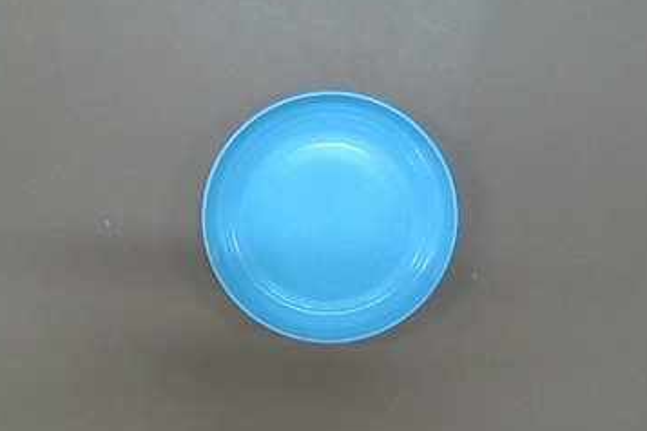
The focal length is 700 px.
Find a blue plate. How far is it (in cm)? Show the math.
Pixel: (330, 218)
Endpoints: (202, 218), (457, 218)
Apparent span = 457 − 202 = 255 px
True span ≈ 19.8 cm
Distance = focal length × true span / apparent span = 700 × 19.8 / 255 = 54.4 cm
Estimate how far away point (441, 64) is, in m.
0.541
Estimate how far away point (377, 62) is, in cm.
54.3
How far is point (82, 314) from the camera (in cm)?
59.2
